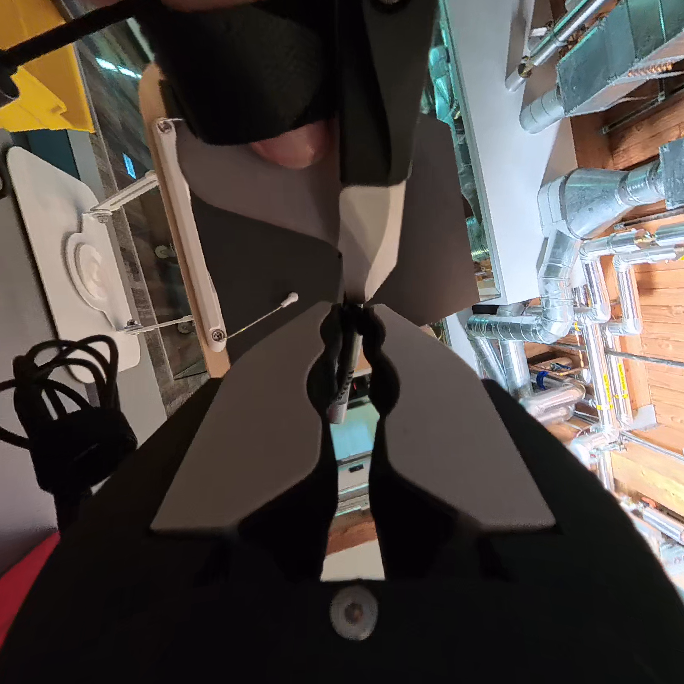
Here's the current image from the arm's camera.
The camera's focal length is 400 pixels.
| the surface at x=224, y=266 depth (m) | 0.393 |
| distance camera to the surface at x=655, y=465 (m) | 2.588 |
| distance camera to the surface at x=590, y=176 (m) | 2.431 |
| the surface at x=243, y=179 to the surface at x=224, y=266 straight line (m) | 0.305 |
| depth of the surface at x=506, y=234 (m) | 2.846 |
